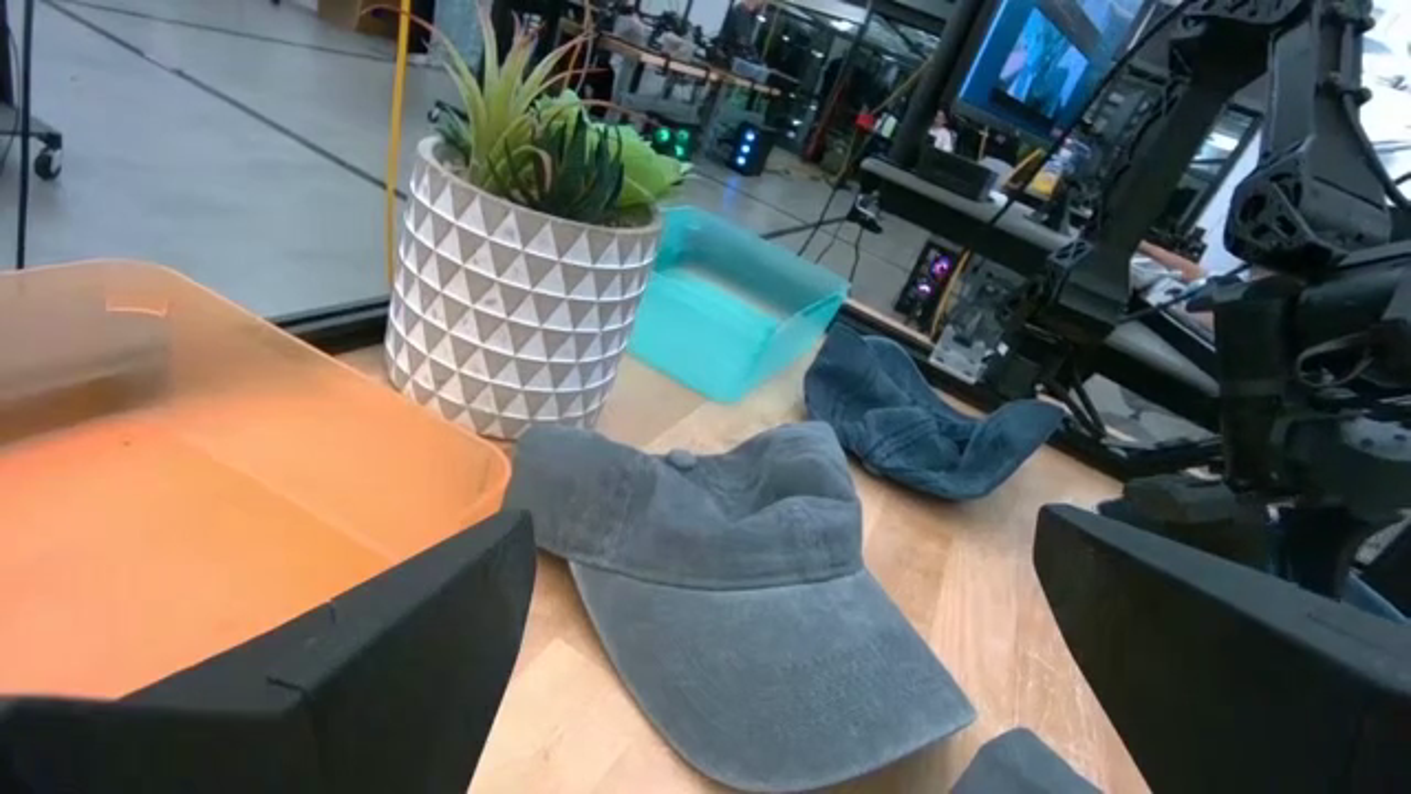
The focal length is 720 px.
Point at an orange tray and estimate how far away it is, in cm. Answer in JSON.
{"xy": [228, 477], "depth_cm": 28.6}
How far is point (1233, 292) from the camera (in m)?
0.435
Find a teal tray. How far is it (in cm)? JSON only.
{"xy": [702, 334], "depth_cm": 50.2}
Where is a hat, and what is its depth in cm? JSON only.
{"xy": [790, 684], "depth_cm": 26.0}
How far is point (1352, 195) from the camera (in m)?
0.432
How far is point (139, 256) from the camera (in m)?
2.019
